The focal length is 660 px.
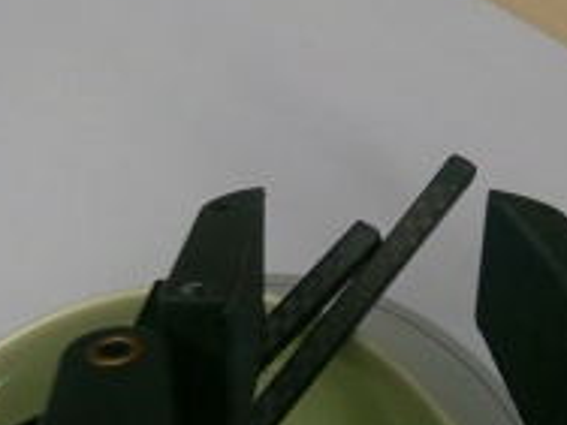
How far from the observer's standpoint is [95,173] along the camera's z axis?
231 millimetres

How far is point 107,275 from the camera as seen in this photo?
0.696ft

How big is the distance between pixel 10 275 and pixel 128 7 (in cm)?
11.9

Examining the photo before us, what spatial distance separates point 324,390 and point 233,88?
135mm

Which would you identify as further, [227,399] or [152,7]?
[152,7]

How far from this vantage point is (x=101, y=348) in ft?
0.234

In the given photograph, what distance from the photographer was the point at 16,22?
267 millimetres

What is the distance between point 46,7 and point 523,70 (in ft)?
0.628

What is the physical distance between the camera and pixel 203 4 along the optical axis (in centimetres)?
26.4

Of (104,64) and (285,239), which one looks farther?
(104,64)

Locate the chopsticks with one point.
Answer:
(366,275)

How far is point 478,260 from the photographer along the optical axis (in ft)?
0.674

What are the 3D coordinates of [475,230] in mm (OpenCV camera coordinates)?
(62, 6, 210)

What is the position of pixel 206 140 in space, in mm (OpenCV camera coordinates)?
(-27, -26, 234)

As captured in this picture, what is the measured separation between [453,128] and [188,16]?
0.114 m

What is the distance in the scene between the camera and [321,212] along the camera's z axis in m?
0.218

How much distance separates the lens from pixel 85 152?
23.5 centimetres

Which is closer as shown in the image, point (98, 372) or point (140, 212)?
point (98, 372)
